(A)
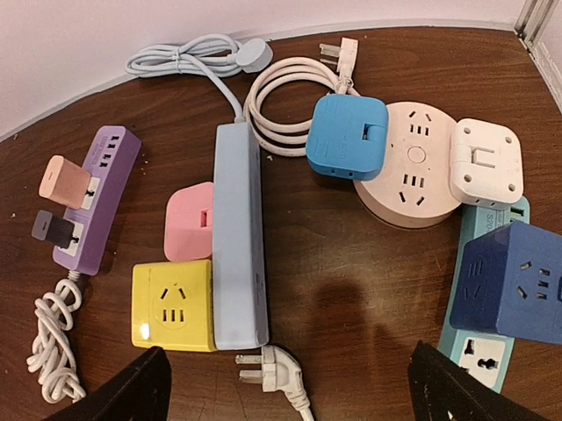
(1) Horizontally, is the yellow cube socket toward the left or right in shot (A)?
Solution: left
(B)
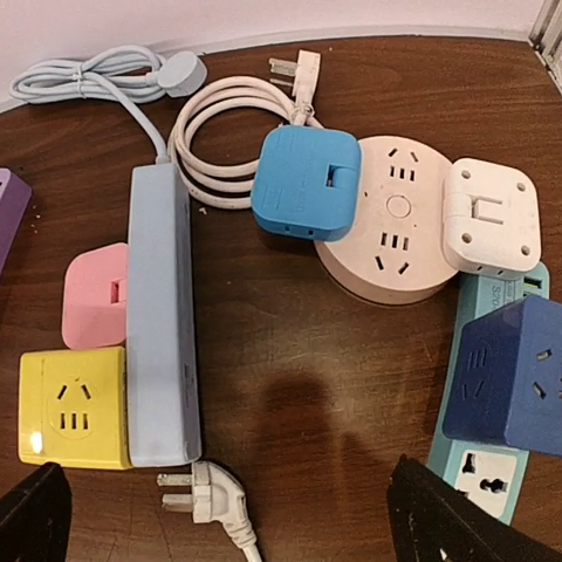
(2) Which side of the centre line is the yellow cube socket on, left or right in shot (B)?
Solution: left
